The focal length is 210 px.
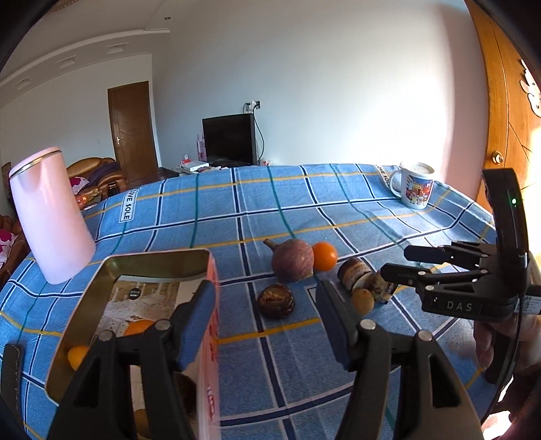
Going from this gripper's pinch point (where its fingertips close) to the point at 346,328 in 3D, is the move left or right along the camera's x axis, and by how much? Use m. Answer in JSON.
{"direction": "right", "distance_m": 0.033}

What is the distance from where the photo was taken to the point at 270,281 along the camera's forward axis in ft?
0.775

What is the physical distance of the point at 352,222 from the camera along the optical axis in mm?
340

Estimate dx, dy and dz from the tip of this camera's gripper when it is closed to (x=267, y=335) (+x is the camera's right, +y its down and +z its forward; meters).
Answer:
(0.003, 0.061, 0.044)

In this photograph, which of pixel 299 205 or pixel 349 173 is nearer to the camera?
pixel 299 205

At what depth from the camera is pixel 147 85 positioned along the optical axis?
9.511 ft

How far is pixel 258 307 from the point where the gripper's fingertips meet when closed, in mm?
75

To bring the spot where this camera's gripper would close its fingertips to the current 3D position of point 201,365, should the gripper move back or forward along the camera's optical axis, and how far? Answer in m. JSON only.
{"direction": "back", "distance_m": 0.020}

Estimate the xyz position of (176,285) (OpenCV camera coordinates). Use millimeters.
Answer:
(-107, 65, 230)

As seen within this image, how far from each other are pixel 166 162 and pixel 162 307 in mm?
4124

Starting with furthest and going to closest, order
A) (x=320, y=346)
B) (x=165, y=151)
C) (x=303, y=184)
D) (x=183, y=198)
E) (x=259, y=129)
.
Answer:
(x=165, y=151) → (x=259, y=129) → (x=303, y=184) → (x=183, y=198) → (x=320, y=346)

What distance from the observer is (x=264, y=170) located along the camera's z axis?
0.432 m

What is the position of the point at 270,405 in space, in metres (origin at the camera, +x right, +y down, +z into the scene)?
(0.005, 0.131, 0.115)

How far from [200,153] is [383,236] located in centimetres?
236.9

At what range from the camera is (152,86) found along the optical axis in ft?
9.753

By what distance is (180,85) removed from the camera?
2.240m

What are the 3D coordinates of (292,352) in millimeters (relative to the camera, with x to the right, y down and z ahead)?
(25, 105, 157)

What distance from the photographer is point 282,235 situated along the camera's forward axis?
0.316 m

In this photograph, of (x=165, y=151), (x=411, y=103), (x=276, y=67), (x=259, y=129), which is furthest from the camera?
(x=165, y=151)

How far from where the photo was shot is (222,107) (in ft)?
6.021

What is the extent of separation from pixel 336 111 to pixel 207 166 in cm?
143.4

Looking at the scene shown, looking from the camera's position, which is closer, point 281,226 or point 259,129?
point 281,226

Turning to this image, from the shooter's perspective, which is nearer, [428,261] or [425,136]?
[428,261]

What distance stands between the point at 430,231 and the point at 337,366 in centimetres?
32.9

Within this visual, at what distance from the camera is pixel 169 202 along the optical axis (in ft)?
1.230

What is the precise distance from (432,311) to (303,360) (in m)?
0.111

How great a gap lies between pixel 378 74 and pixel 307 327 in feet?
4.244
